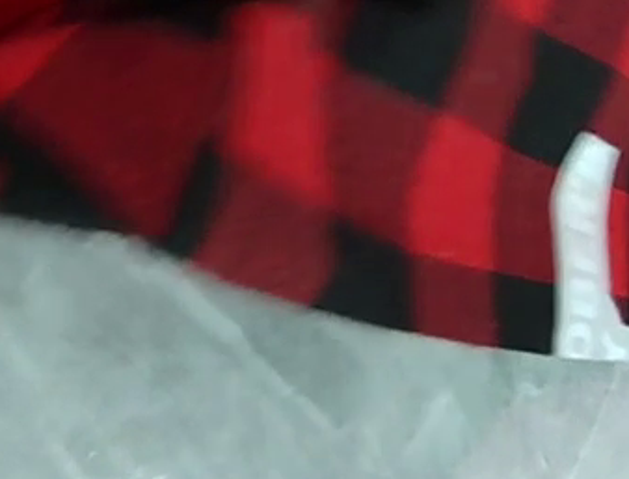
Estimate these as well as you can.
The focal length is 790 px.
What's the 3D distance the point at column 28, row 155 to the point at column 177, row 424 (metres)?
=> 0.096
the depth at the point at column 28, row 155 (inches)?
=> 5.0
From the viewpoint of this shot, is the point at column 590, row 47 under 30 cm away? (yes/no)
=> Yes.
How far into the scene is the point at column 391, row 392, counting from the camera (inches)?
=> 9.4
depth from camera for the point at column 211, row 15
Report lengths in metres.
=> 0.156
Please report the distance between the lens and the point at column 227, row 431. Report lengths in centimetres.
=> 20.9
